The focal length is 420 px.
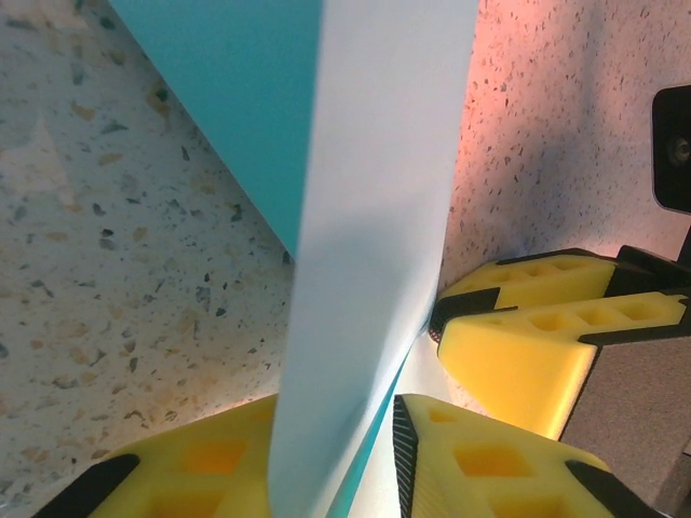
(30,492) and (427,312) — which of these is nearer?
(30,492)

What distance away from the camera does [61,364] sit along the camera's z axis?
0.071m

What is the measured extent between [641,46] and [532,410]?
0.212 metres

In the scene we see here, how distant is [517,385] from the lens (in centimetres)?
11.1

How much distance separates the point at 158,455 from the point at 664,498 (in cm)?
13.2

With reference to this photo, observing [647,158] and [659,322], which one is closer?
[659,322]

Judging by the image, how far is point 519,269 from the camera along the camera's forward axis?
0.154m

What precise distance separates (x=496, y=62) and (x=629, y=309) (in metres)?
0.084

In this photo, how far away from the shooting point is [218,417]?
3.00 inches

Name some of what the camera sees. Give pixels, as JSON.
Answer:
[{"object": "paper", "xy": [378, 216]}]

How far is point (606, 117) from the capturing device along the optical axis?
0.210 metres

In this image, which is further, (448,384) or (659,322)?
(448,384)

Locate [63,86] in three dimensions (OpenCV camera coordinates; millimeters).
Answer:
(-41, -25, 60)

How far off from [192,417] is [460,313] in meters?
0.087

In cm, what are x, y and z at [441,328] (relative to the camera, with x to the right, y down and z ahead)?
(3.2, 2.3, 13.9)

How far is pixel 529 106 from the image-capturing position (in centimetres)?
15.4

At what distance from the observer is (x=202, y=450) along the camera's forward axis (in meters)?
0.067

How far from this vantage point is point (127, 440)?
0.273 feet
